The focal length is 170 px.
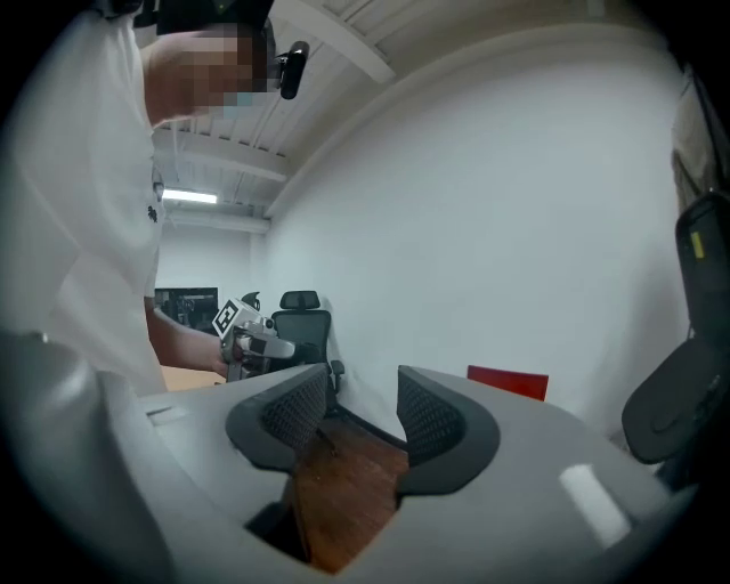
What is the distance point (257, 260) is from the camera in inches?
93.45

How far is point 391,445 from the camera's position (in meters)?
0.795

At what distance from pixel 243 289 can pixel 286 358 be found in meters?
2.852

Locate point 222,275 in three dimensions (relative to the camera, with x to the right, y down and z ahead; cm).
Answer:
(-219.0, -22.0, 221.8)

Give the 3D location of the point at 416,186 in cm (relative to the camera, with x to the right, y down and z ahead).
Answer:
(24.1, -48.0, 71.5)

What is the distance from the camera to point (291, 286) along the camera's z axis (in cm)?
161.6

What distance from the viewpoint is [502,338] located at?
0.507m

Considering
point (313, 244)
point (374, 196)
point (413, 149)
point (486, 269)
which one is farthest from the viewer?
point (313, 244)

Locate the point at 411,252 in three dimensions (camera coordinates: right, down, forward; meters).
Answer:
(0.209, -0.168, 0.759)

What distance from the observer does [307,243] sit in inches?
55.14

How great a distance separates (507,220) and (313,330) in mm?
1179

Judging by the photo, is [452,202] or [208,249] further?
[208,249]

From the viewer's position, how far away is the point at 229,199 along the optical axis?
1968 mm

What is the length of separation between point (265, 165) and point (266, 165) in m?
0.011

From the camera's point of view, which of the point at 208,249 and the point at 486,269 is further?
the point at 208,249

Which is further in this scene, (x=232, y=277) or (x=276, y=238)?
(x=232, y=277)

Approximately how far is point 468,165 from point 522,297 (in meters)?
0.552

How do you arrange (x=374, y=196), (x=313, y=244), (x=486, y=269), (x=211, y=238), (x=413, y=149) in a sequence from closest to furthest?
(x=486, y=269) → (x=413, y=149) → (x=374, y=196) → (x=313, y=244) → (x=211, y=238)

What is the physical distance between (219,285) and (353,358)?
2479mm

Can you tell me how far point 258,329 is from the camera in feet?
0.806

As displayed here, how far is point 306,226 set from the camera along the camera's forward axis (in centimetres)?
141.9

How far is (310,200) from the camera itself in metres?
1.374

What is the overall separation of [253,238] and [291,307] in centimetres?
196.1
